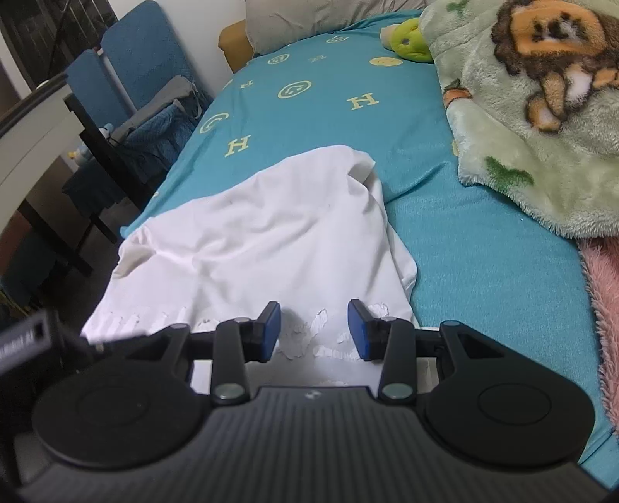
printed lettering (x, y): (321, 348)
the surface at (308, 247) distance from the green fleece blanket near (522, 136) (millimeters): 233
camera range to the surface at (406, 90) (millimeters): 388
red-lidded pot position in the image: not in frame
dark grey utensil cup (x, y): dark grey utensil cup not visible
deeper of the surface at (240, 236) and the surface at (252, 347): surface at (240, 236)
